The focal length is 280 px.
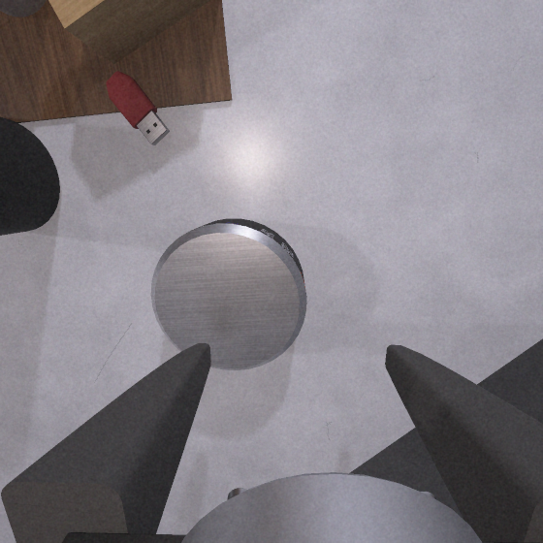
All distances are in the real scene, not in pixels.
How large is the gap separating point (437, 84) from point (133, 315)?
225 millimetres

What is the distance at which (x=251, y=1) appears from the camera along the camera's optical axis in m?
0.140

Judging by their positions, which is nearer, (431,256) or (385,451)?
(431,256)

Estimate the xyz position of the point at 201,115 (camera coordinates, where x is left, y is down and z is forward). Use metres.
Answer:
(0.039, -0.086, 0.156)

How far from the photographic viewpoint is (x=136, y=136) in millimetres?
161

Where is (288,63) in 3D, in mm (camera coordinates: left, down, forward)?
(-9, -108, 146)

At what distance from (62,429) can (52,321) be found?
96mm

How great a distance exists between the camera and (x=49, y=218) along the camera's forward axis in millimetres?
176

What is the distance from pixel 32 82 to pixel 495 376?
160.3 centimetres

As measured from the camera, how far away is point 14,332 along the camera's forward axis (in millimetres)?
203

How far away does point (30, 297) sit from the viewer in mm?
194

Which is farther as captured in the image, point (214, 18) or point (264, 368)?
point (264, 368)

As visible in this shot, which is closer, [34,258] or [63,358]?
[34,258]

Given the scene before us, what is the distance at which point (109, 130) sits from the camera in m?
0.161

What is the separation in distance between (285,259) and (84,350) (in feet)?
0.550

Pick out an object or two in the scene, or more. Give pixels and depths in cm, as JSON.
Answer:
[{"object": "USB stick", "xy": [136, 107], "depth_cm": 14.8}, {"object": "can", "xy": [231, 293], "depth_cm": 14.6}]

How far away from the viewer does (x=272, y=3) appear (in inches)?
5.50

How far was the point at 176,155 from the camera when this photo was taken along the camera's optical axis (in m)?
0.162
